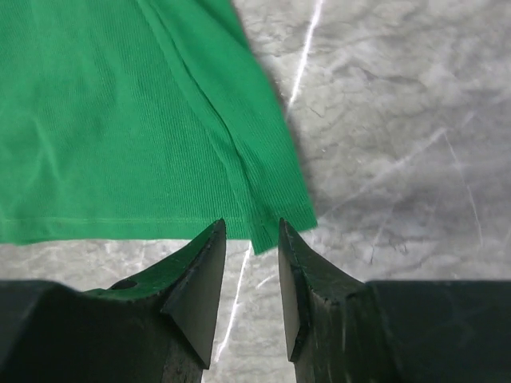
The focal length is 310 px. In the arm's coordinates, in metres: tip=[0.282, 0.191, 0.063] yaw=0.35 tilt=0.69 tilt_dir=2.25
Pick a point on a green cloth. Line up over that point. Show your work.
Green cloth: pixel (144, 129)
Where the gripper would land: (273, 203)
Offset right in the picture: about -0.089 m
Offset up in the picture: about 0.044 m
Picture right, in the arm's axes = (cos(yaw), sin(yaw)) = (cos(0.35), sin(0.35)) = (0.939, 0.343)
Picture up, in the arm's axes = (-sin(yaw), cos(yaw)) = (-0.343, 0.939)
Move = offset right * picture right + offset up * picture up = -0.089 * (0.939, 0.343) + 0.044 * (-0.343, 0.939) = (-0.099, 0.011) m
Goal = tip + move = (0.282, 0.191) + (-0.099, 0.011) = (0.183, 0.202) m
Length of the move = sqrt((-0.099)^2 + 0.011^2) = 0.100 m
Lined up to begin with (within 0.02 m)? 0.100 >= 0.02, so no
